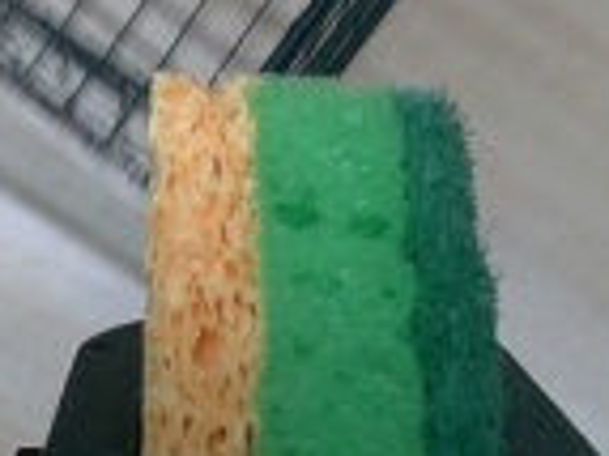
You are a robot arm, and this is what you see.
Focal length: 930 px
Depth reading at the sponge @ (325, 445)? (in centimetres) 7.0
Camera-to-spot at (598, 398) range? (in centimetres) 21.8
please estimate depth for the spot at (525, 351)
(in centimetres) 21.9
